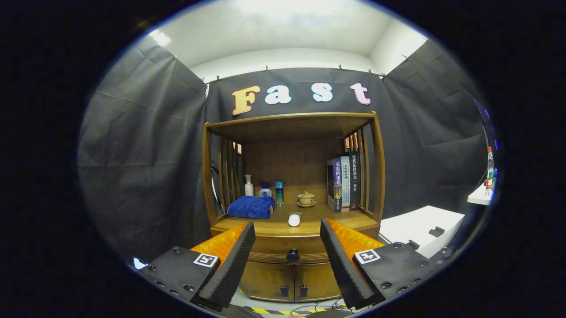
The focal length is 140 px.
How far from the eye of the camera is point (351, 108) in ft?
3.109

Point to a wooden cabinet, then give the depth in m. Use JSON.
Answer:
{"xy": [292, 186], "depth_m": 0.792}

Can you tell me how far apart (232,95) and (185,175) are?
34.76 inches

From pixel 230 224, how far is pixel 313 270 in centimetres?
36.9

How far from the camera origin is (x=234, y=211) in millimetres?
560

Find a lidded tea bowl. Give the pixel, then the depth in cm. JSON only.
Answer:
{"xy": [306, 198], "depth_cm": 68.0}

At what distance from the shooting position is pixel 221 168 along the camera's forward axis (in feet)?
1.905

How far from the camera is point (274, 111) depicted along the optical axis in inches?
40.50

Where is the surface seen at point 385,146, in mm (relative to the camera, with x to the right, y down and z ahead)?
(756, -161, 902)

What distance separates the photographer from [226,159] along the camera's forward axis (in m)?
0.617

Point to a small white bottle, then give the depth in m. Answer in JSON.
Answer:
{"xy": [293, 219], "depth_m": 0.475}

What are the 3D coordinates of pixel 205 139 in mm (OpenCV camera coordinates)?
(-297, -108, 468)

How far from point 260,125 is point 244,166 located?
39.0cm

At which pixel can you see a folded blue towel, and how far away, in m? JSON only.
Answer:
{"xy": [250, 206], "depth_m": 0.564}

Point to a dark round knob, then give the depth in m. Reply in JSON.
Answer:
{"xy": [292, 254], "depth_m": 0.374}

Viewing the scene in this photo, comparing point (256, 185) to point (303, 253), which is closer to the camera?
point (303, 253)

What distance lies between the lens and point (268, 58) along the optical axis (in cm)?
106.8

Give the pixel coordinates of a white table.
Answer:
(420,228)

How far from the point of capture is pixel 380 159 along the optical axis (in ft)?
1.254

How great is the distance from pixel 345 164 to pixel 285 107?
0.722 metres

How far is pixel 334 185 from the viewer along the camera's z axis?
0.561 m

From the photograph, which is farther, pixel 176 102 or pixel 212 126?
pixel 176 102

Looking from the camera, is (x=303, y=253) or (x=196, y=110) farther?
(x=196, y=110)
